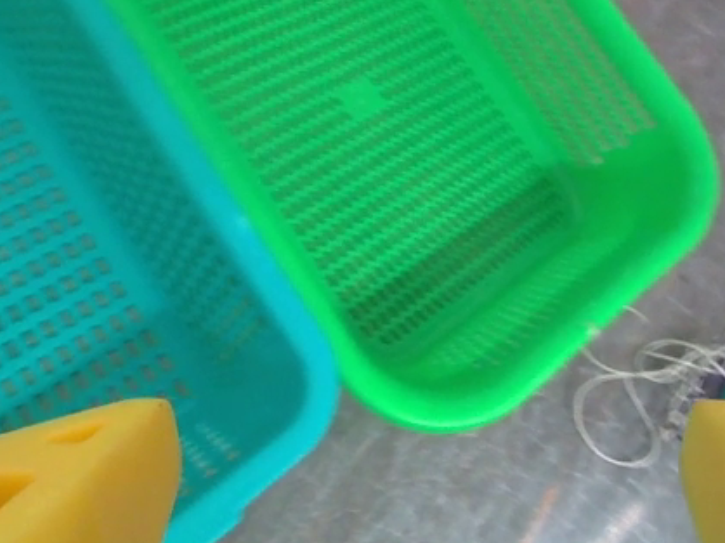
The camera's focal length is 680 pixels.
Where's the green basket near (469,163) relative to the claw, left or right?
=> Right
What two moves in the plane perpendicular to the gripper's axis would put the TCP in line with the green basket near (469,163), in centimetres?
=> Right: 2.6 cm / down: 11.5 cm
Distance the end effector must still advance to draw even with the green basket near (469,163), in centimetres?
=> Roughly 33.9 cm
